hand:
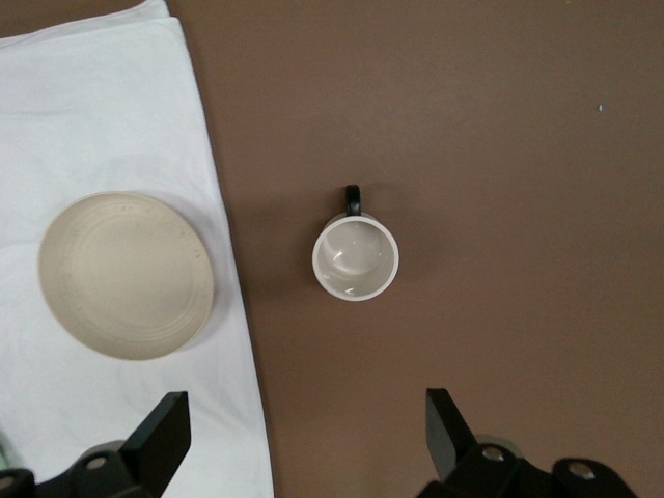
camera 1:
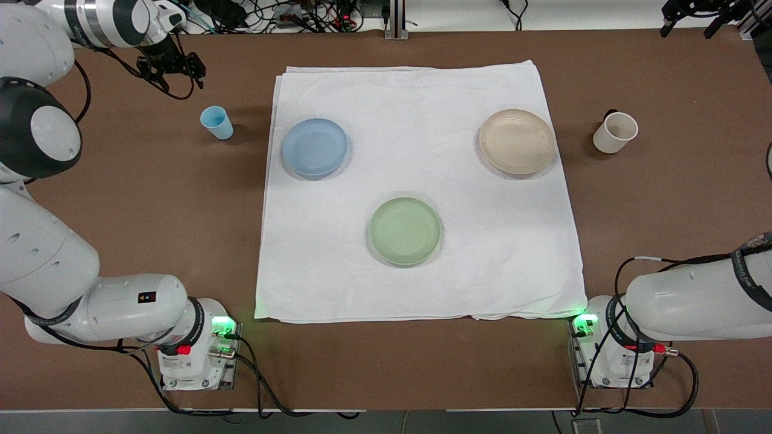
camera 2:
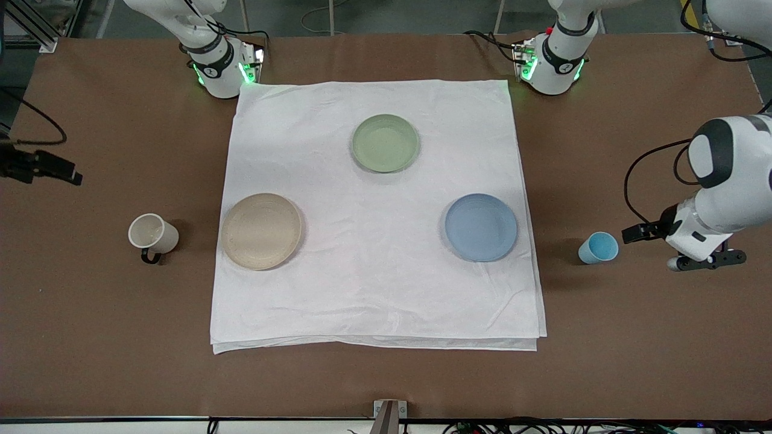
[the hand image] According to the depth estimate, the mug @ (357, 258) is 52.8 centimeters from the camera.
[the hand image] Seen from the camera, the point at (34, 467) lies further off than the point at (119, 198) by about 10.2 centimeters.
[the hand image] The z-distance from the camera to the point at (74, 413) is 58.3 centimeters.
